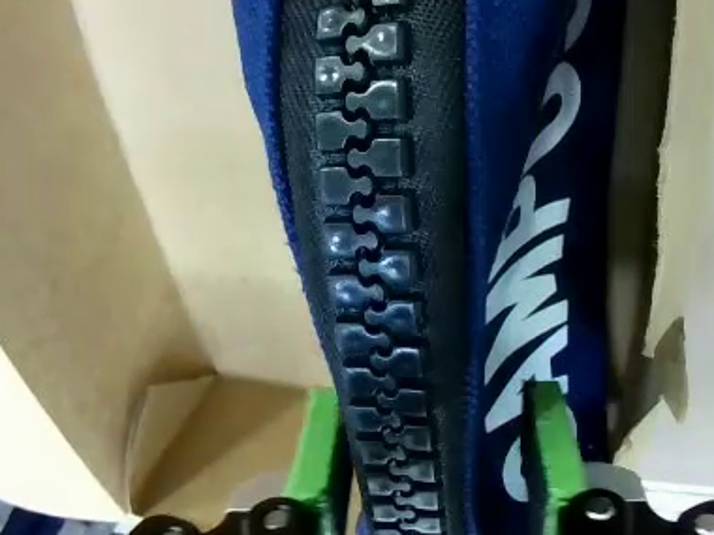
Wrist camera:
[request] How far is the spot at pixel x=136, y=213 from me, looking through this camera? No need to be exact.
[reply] Its depth is about 10 inches.
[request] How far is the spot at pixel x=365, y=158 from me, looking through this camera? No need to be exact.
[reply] Its depth is about 4 inches.
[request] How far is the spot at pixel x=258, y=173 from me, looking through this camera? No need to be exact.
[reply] Its depth is about 9 inches.
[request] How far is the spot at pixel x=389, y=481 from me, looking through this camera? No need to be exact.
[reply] Its depth is about 5 inches.
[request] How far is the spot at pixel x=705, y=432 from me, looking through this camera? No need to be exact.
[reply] Its depth is about 9 inches.
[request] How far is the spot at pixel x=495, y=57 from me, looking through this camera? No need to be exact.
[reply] Its depth is about 3 inches.
